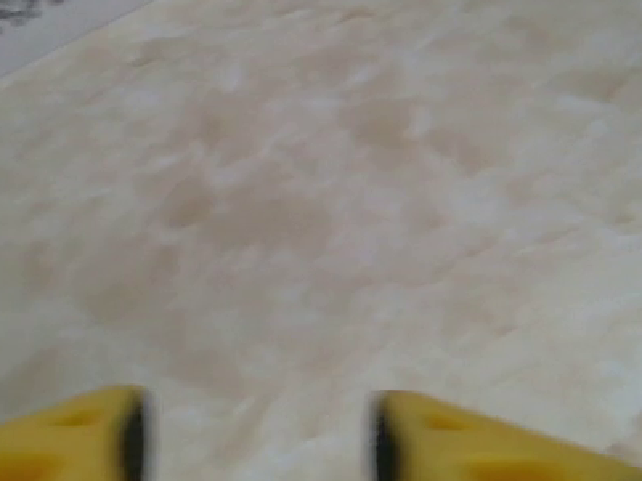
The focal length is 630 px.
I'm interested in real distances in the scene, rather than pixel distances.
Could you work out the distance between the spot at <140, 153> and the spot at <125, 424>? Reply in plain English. Estimated: 36.9 centimetres.
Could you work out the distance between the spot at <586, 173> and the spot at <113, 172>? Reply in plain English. Estimated: 29.6 centimetres.
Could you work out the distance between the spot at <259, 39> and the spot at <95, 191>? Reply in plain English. Estimated: 16.1 centimetres.
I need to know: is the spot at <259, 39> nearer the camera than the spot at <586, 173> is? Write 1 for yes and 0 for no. 0
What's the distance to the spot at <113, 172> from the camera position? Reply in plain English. It's 42.4 centimetres away.
